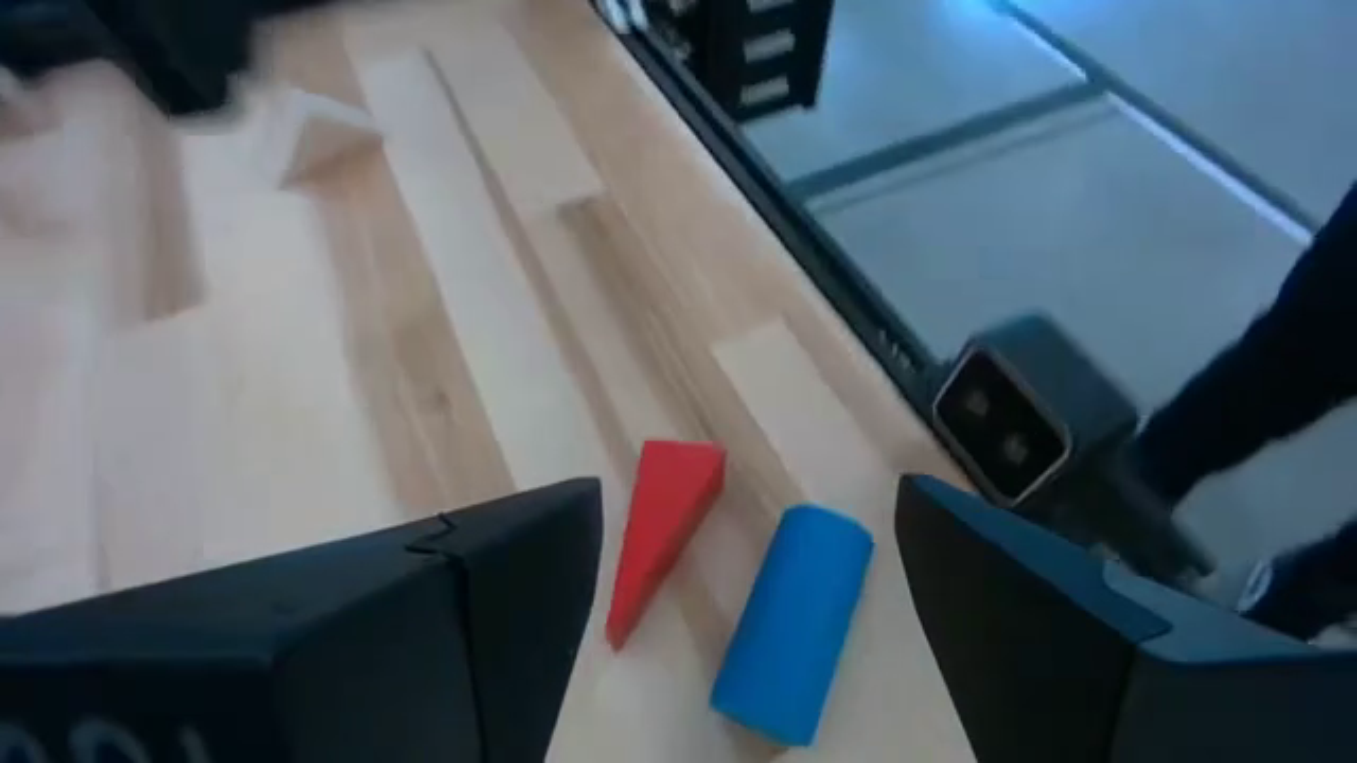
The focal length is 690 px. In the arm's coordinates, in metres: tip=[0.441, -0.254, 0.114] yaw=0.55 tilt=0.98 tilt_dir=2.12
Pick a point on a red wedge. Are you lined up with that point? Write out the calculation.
Red wedge: at (660, 528)
Spot straight below the gripper: (725, 666)
Error right in the image ≈ -0.017 m
Error up in the image ≈ 0.037 m
Image right, in the arm's axes = (cos(yaw), sin(yaw)) = (cos(0.55), sin(0.55)) = (0.853, 0.523)
Image up, in the arm's axes = (-sin(yaw), cos(yaw)) = (-0.523, 0.853)
Move = error right × image right + error up × image up = -0.017 × (0.853, 0.523) + 0.037 × (-0.523, 0.853) = (-0.034, 0.023) m
Target = tip + move = (0.441, -0.254) + (-0.034, 0.023) = (0.407, -0.231) m
Distance to move = √((-0.034)² + 0.023²) = 0.041 m
Lined up (within 0.02 m)? 0.041 ≥ 0.02, so no
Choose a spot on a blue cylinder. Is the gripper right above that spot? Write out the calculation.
Blue cylinder: at (791, 622)
Spot straight below the gripper: (725, 666)
Error right in the image ≈ 0.019 m
Error up in the image ≈ 0.010 m
Image right, in the arm's axes = (cos(yaw), sin(yaw)) = (cos(0.55), sin(0.55)) = (0.853, 0.523)
Image up, in the arm's axes = (-sin(yaw), cos(yaw)) = (-0.523, 0.853)
Move = error right × image right + error up × image up = 0.019 × (0.853, 0.523) + 0.010 × (-0.523, 0.853) = (0.011, 0.018) m
Target = tip + move = (0.441, -0.254) + (0.011, 0.018) = (0.452, -0.236) m
Distance to move = √(0.011² + 0.018²) = 0.021 m
Lined up (within 0.02 m)? 0.021 ≥ 0.02, so no
